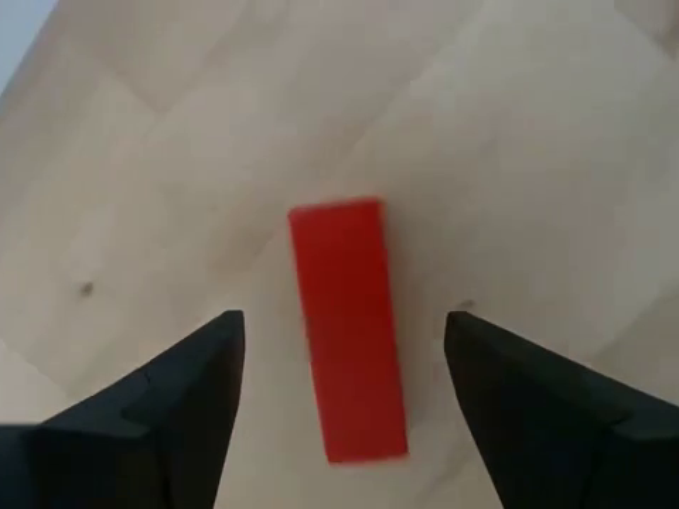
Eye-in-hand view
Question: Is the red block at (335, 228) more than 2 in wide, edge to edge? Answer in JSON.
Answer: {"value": false}

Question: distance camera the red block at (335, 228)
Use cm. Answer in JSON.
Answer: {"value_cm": 12}

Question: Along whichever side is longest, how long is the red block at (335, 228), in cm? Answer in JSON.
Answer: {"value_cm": 7}

